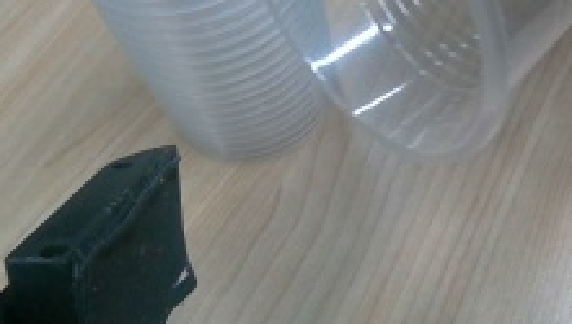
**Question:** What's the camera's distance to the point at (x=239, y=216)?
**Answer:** 21 centimeters

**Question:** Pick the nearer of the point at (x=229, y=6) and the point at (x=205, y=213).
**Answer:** the point at (x=229, y=6)

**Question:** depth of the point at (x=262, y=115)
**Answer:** 20 centimeters

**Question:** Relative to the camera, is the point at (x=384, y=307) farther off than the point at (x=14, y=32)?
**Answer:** no

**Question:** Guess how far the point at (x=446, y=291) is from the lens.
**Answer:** 18 centimeters

